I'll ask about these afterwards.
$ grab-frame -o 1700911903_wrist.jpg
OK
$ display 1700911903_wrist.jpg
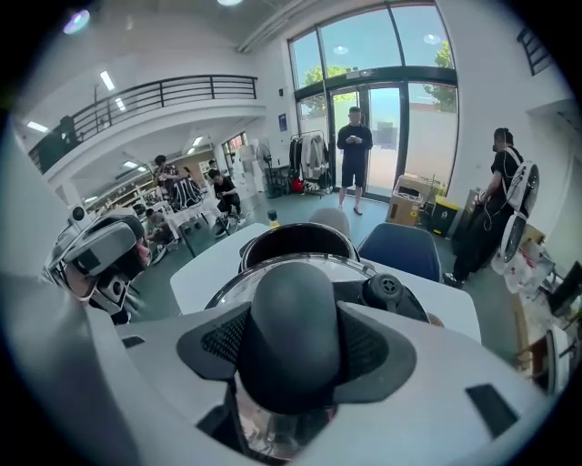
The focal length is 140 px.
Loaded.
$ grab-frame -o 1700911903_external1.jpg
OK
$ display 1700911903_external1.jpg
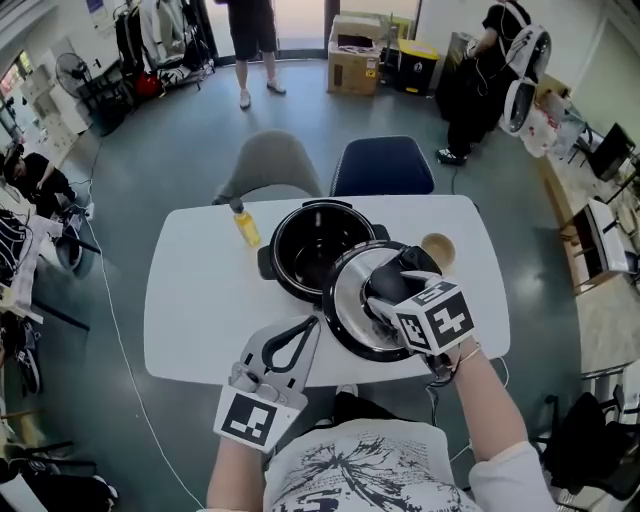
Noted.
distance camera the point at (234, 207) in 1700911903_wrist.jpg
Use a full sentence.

The point at (234, 207) in 1700911903_wrist.jpg appears at a camera distance of 3.52 metres.

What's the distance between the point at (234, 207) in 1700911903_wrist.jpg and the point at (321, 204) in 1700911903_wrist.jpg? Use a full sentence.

The real-world distance between the point at (234, 207) in 1700911903_wrist.jpg and the point at (321, 204) in 1700911903_wrist.jpg is approximately 2.34 metres.

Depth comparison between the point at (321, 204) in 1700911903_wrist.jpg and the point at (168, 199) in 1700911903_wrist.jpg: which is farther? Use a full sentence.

Of the point at (321, 204) in 1700911903_wrist.jpg and the point at (168, 199) in 1700911903_wrist.jpg, the more remote from the camera is the point at (321, 204) in 1700911903_wrist.jpg.

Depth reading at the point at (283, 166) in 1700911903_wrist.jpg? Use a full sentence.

Measured from the camera, the point at (283, 166) in 1700911903_wrist.jpg is 4.47 metres away.

